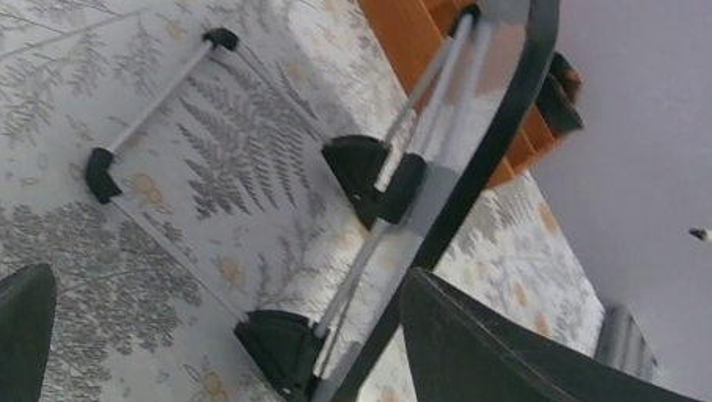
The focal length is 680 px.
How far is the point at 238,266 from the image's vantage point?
33.4 cm

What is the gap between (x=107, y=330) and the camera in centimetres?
25.6

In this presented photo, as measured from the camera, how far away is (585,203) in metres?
0.844

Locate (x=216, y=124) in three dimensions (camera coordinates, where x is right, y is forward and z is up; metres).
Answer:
(-0.078, 0.365, 0.042)

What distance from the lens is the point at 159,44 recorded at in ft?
1.157

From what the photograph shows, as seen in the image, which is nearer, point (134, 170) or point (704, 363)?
point (134, 170)

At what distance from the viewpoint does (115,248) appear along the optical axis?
0.276 m

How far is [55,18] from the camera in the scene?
0.977 feet

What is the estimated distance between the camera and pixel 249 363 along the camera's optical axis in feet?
1.032

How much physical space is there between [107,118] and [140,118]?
0.65 inches

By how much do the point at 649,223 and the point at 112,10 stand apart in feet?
2.228

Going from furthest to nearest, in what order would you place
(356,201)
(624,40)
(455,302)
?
(624,40)
(356,201)
(455,302)

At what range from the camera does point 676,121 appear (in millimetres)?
785

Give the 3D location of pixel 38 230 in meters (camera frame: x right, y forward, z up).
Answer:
(-0.123, 0.247, -0.011)

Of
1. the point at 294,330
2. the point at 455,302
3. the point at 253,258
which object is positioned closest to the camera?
the point at 455,302

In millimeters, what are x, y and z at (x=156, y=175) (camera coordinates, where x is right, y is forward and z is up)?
(-96, 313, 12)

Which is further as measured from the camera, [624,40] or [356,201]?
[624,40]

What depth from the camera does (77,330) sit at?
24.5 cm

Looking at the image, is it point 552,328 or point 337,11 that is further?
point 552,328

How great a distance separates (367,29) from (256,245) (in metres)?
0.300

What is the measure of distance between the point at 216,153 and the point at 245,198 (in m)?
0.029

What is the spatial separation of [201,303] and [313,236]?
0.357 ft

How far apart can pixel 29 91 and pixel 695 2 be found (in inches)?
27.29
